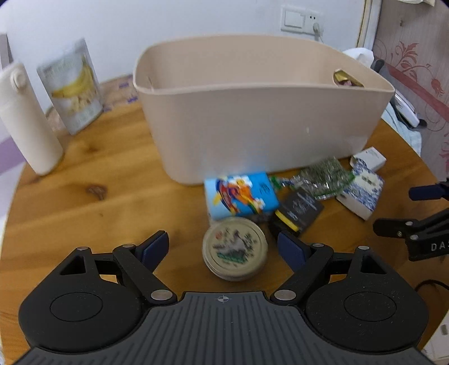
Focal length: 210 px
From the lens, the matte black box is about seventeen centimetres away.
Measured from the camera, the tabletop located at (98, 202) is twenty-one centimetres away.
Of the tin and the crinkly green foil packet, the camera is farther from the crinkly green foil packet.
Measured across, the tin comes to five centimetres.
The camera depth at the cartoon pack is nineteen centimetres.
